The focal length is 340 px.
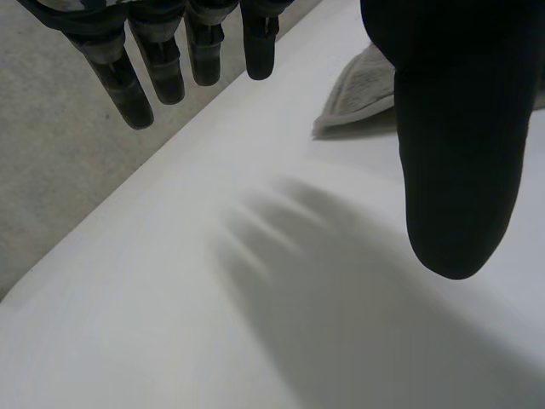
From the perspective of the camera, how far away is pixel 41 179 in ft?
1.843

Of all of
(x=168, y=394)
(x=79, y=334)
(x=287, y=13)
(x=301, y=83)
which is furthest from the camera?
(x=287, y=13)

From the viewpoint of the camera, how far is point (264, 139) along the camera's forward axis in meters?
0.399

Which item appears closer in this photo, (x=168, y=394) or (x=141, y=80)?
(x=168, y=394)

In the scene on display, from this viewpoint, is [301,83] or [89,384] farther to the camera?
[301,83]

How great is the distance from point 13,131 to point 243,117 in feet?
1.216

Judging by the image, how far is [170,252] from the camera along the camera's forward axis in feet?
1.052

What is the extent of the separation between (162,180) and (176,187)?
67 millimetres

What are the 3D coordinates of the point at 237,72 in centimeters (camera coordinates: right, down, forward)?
(-7.2, -26.9, 66.3)

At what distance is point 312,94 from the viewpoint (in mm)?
419

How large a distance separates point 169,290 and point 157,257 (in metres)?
0.061

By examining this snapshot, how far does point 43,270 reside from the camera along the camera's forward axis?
0.531m

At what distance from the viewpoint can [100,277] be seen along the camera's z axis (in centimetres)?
37.5

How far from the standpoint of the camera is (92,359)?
26.8cm

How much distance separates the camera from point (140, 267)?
1.099 feet

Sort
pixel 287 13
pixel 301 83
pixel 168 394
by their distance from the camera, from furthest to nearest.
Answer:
pixel 287 13
pixel 301 83
pixel 168 394

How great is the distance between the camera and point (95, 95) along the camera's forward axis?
56.4 cm

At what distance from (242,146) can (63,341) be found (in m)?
0.279

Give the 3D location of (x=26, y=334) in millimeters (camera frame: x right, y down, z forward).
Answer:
(-285, 147, 383)

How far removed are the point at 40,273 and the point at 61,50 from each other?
0.355 meters

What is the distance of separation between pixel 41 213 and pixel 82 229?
88 mm

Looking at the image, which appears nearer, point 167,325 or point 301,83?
point 167,325

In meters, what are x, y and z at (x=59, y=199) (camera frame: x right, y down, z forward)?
(-0.376, -0.013, 0.583)
